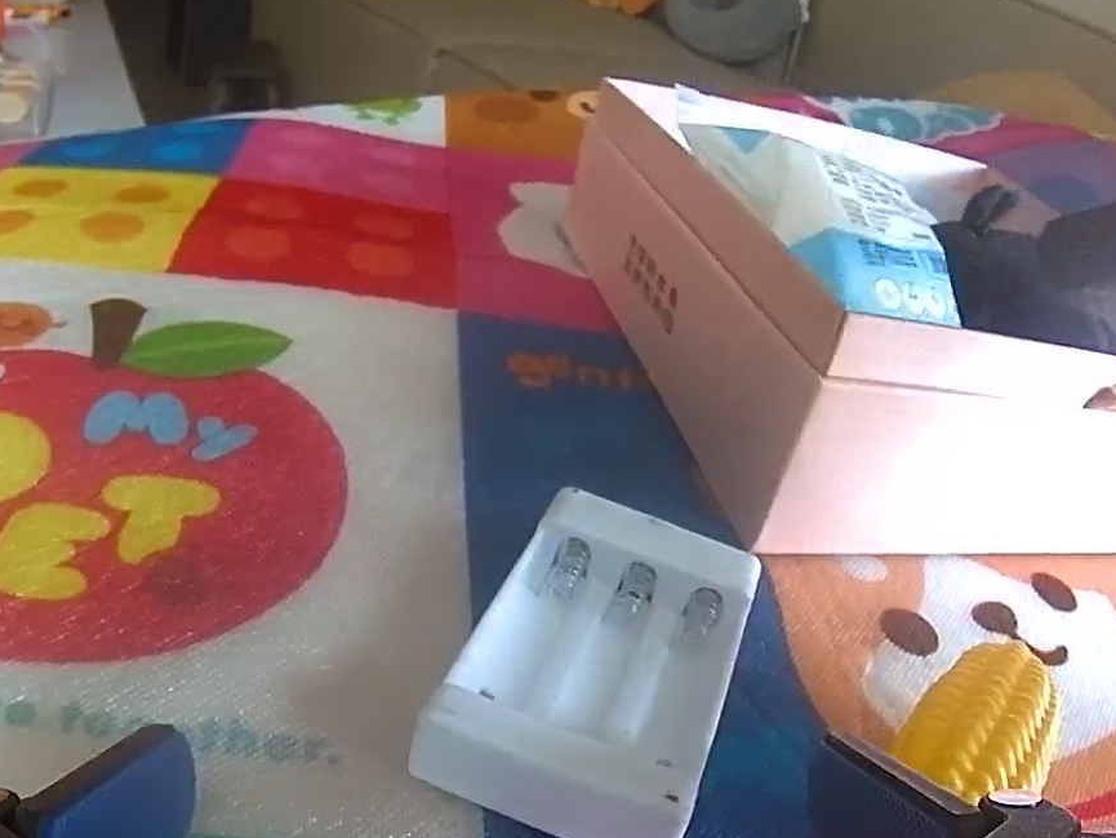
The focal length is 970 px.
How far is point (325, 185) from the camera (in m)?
0.39
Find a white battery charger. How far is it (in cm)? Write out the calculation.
Position in the image: (586, 679)
Edge pixels: (474, 627), (719, 720)
Apparent size = √((719 - 474)² + (720 - 627)²) = 262 px
Actual size ≈ 4.7 cm
Distance = focal length · actual size / apparent size = 970 · 4.7 / 262 = 17.4 cm
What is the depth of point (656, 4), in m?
1.63
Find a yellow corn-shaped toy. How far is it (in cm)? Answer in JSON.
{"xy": [990, 705], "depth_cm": 16.0}
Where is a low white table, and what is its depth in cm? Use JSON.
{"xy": [80, 79], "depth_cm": 92.1}
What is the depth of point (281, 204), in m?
0.36
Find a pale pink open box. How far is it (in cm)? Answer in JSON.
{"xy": [764, 324], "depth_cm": 22.5}
